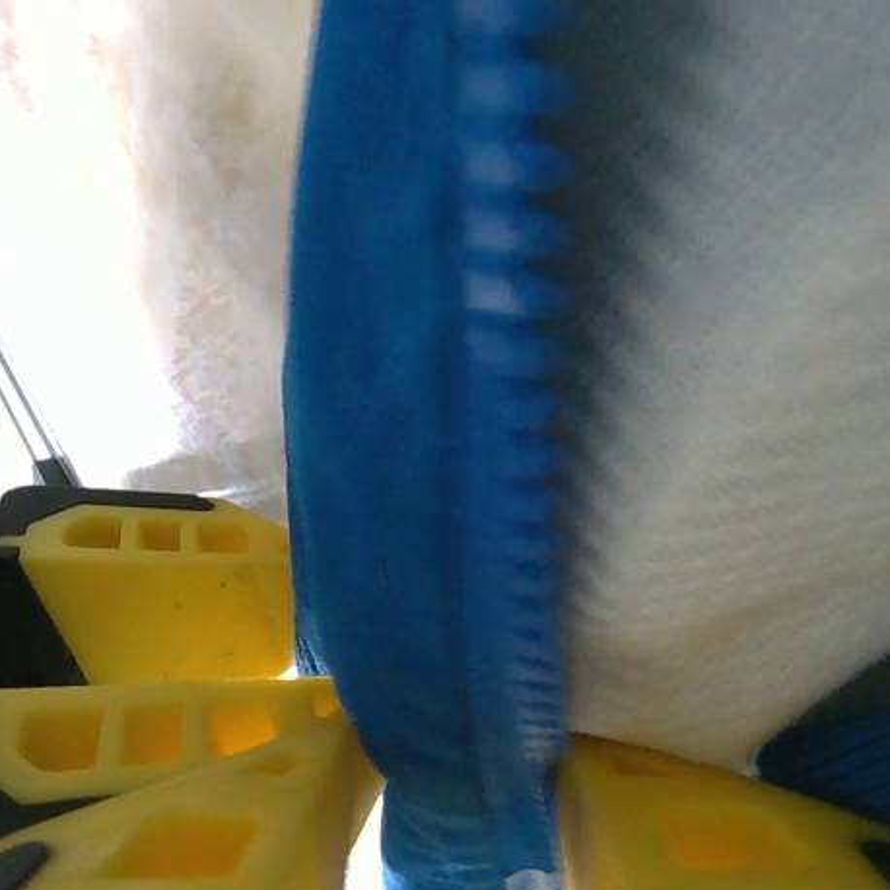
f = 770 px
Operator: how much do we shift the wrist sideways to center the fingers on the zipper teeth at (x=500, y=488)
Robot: Right: 0.4 centimetres
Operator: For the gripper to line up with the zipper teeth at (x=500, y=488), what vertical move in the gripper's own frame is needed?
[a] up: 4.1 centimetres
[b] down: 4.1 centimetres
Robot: [a] up: 4.1 centimetres
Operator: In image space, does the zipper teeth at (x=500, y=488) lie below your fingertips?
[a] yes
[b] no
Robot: [b] no
